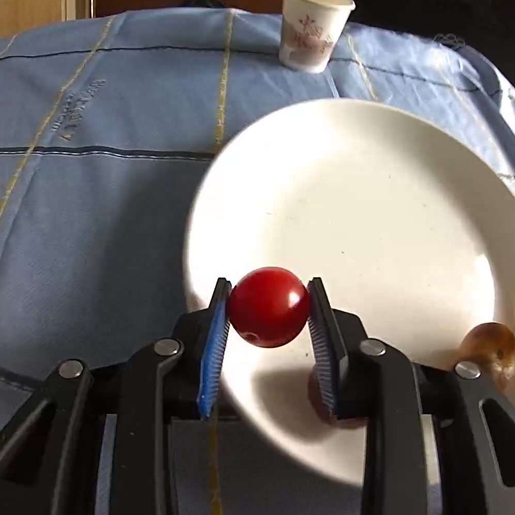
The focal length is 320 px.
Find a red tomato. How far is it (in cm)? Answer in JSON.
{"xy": [268, 306], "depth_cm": 10.4}
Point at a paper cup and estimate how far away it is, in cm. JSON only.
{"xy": [314, 12], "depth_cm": 25.3}
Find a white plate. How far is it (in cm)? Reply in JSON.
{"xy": [360, 196], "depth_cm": 21.6}
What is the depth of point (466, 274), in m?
0.195
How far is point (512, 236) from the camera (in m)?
0.199
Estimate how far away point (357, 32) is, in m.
0.379
